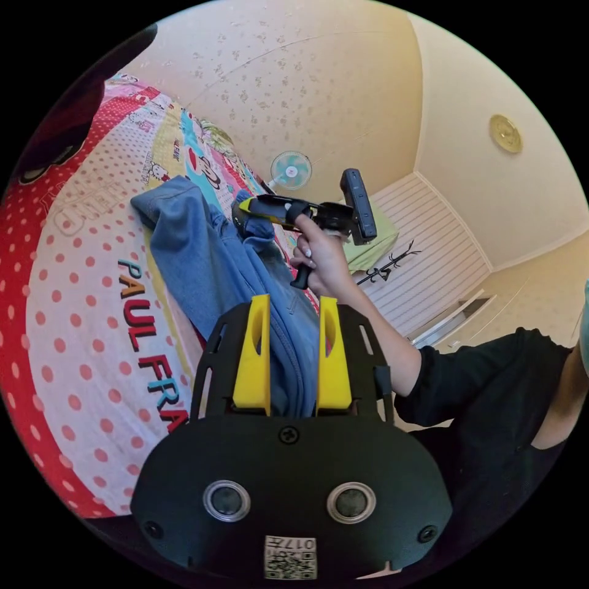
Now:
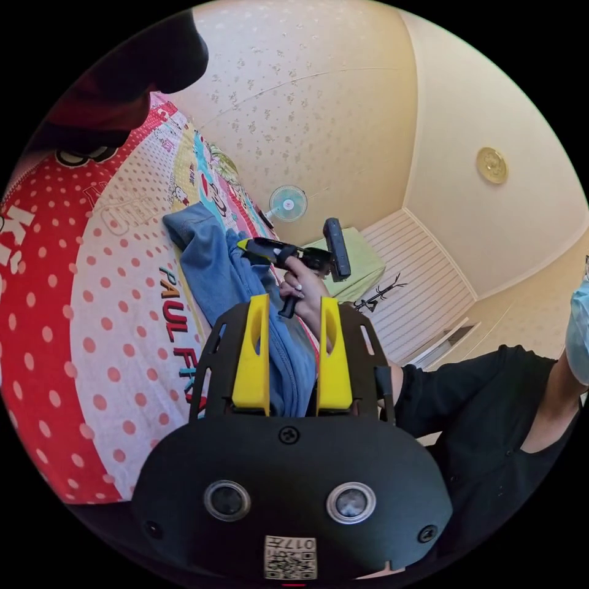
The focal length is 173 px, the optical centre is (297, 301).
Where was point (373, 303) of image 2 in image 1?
[387, 271]
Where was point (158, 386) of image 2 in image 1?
[124, 408]
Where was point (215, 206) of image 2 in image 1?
[206, 179]
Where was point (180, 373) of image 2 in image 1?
[149, 388]
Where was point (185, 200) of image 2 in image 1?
[165, 177]
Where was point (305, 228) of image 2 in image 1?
[313, 192]
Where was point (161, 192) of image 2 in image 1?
[133, 173]
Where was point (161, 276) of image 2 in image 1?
[121, 271]
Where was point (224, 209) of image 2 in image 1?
[217, 181]
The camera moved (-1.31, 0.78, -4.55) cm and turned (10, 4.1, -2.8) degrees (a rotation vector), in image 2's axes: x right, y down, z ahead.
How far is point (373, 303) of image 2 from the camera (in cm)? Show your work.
In image 1: (387, 271)
Lens distortion: too large to triangulate
Estimated depth ≈ 220.6 cm
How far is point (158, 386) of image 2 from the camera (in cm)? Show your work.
In image 1: (124, 408)
Lens distortion: too large to triangulate
Estimated depth ≈ 8.2 cm
